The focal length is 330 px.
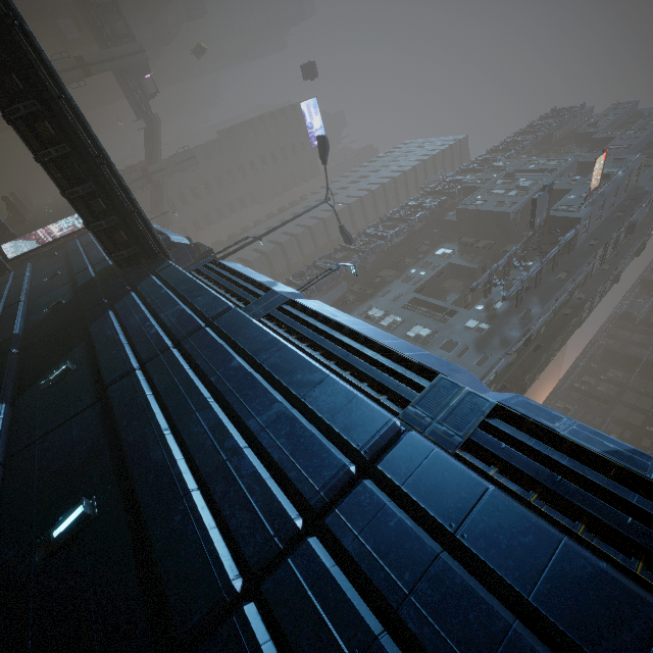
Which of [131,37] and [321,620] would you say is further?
[131,37]

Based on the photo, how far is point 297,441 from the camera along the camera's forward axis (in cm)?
502

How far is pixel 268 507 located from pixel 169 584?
1388 mm

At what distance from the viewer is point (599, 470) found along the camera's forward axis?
13.6 ft

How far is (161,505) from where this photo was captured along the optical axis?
481cm

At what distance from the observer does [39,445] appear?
7027 mm

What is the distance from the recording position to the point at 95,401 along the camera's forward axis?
7.71m

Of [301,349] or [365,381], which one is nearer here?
[365,381]

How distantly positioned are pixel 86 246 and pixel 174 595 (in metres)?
23.2

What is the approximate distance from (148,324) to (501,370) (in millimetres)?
23548

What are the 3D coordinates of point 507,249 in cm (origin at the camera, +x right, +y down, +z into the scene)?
(1830, -779, 3300)

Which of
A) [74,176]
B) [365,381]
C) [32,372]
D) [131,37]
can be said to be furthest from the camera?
[131,37]

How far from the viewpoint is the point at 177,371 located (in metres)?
7.34

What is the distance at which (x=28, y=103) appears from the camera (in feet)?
35.1

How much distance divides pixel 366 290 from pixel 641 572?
31.6 metres

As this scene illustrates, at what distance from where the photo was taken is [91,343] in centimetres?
1019

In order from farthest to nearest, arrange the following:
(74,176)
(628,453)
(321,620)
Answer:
1. (74,176)
2. (628,453)
3. (321,620)

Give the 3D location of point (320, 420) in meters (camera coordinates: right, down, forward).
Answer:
(-0.09, 1.52, 5.24)

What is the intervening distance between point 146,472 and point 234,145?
264 feet

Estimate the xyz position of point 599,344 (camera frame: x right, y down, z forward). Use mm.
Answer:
(42110, 2755, 50375)

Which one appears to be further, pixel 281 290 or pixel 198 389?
pixel 281 290

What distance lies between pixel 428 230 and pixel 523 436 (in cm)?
3873

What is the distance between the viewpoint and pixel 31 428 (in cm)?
760
